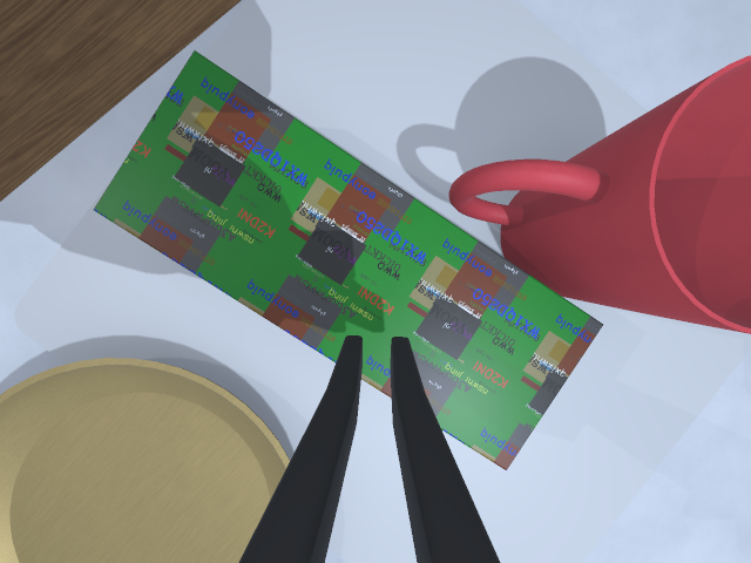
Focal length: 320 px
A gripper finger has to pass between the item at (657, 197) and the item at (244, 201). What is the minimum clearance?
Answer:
0.007 metres.
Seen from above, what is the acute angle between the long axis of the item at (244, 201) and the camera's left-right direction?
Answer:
33 degrees.
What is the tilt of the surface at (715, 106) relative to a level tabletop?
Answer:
88 degrees.
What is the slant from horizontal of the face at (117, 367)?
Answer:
45 degrees.
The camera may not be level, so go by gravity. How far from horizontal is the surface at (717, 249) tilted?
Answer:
88 degrees.
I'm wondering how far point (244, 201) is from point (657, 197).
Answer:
0.196 metres.
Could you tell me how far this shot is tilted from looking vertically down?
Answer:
3 degrees.
